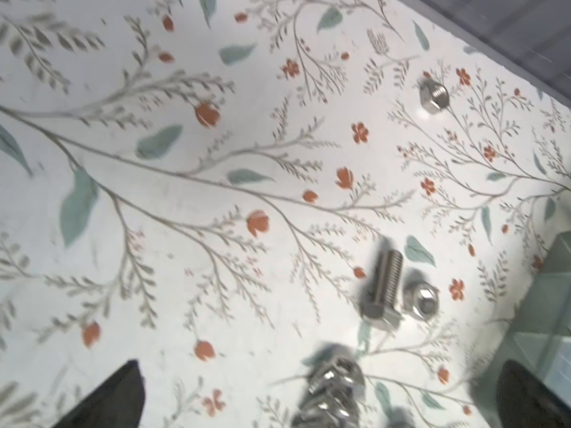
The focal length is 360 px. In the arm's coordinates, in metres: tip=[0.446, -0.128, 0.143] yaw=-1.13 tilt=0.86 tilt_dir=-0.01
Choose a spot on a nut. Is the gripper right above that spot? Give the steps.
Nut: pixel (418, 301)
Spot straight below the gripper: (215, 337)
Offset right in the image ≈ 0.141 m
Offset up in the image ≈ 0.017 m
Image right, in the arm's axes = (cos(yaw), sin(yaw)) = (cos(-1.13), sin(-1.13)) = (0.427, -0.904)
Image up, in the arm's axes = (-sin(yaw), cos(yaw)) = (0.904, 0.427)
Move = offset right * image right + offset up * image up = 0.141 * (0.427, -0.904) + 0.017 * (0.904, 0.427) = (0.076, -0.120) m
Goal = tip + move = (0.446, -0.128) + (0.076, -0.120) = (0.522, -0.248) m
Length of the move = sqrt(0.076^2 + (-0.120)^2) = 0.142 m
Lined up (within 0.02 m)? 0.142 >= 0.02, so no
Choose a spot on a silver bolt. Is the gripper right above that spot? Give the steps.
Silver bolt: pixel (383, 296)
Spot straight below the gripper: (215, 337)
Offset right in the image ≈ 0.107 m
Offset up in the image ≈ 0.020 m
Image right, in the arm's axes = (cos(yaw), sin(yaw)) = (cos(-1.13), sin(-1.13)) = (0.427, -0.904)
Image up, in the arm's axes = (-sin(yaw), cos(yaw)) = (0.904, 0.427)
Move = offset right * image right + offset up * image up = 0.107 * (0.427, -0.904) + 0.020 * (0.904, 0.427) = (0.064, -0.088) m
Goal = tip + move = (0.446, -0.128) + (0.064, -0.088) = (0.510, -0.216) m
Length of the move = sqrt(0.064^2 + (-0.088)^2) = 0.109 m
Lined up (within 0.02 m)? 0.109 >= 0.02, so no
